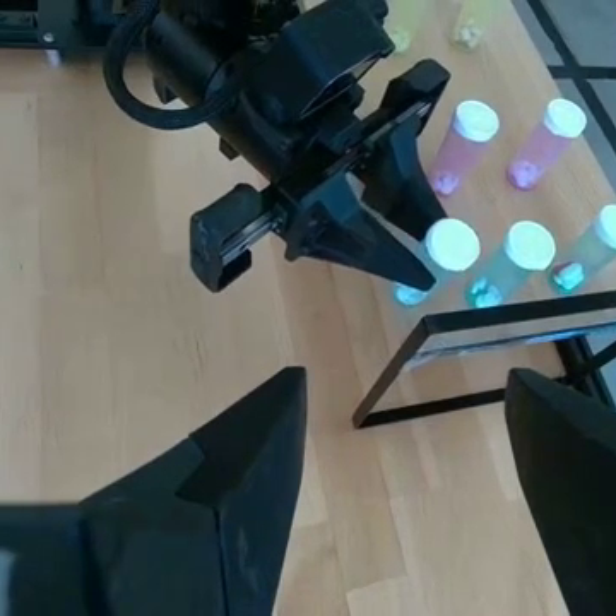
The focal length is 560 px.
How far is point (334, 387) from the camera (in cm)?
45.2
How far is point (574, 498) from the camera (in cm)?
8.1
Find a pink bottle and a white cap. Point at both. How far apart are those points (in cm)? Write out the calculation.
Pink bottle: at (560, 129), depth ~ 34.5 cm
White cap: at (452, 247), depth ~ 27.8 cm
Difference in the image plane ~ 11.4 cm
Depth difference = 34.5 - 27.8 = 6.7 cm
Straight-line distance = sqrt(difference in the image plane**2 + depth difference**2) = sqrt(11.4**2 + 6.7**2) = 13.2 cm
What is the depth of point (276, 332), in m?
0.462
